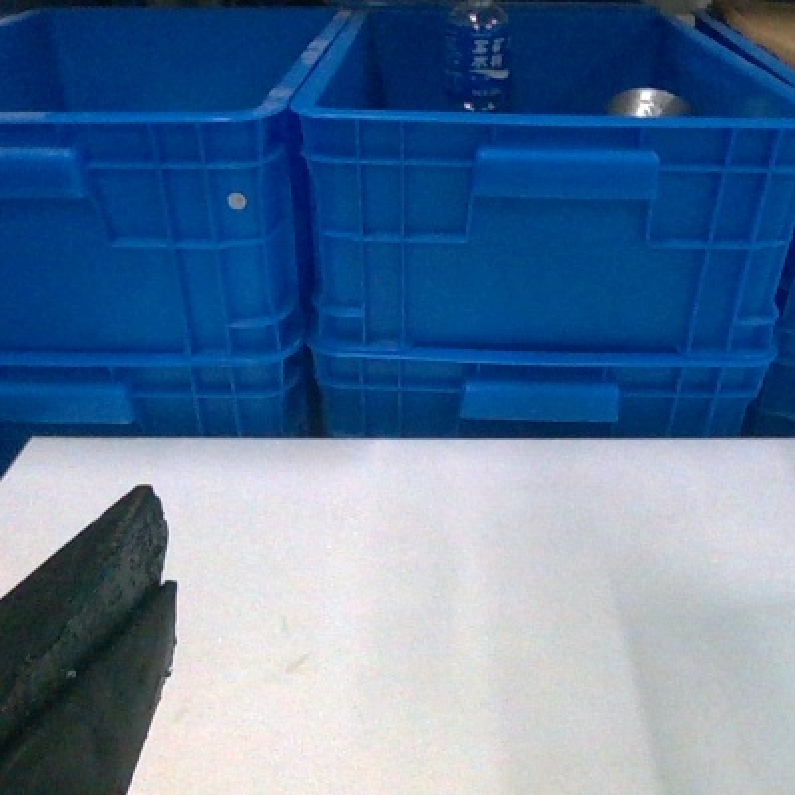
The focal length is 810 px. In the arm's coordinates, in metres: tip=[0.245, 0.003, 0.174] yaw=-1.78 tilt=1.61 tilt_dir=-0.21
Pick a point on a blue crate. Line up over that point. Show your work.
Blue crate: pixel (554, 226)
Where the gripper would land: below the image
Gap right in the image ≈ 0.067 m
Gap up in the image ≈ 0.380 m
Image right, in the arm's axes = (cos(yaw), sin(yaw)) = (cos(-1.78), sin(-1.78)) = (-0.208, -0.978)
Image up, in the arm's axes = (-sin(yaw), cos(yaw)) = (0.978, -0.208)
Move = gap right · image right + gap up · image up = 0.067 · (-0.208, -0.978) + 0.380 · (0.978, -0.208) = (0.358, -0.145) m
New position = tip + move = (0.245, 0.003) + (0.358, -0.145) = (0.603, -0.142) m
Length of the move = √(0.358² + (-0.145)²) = 0.386 m
Already lined up (within 0.02 m)? 0.386 ≥ 0.02, so no
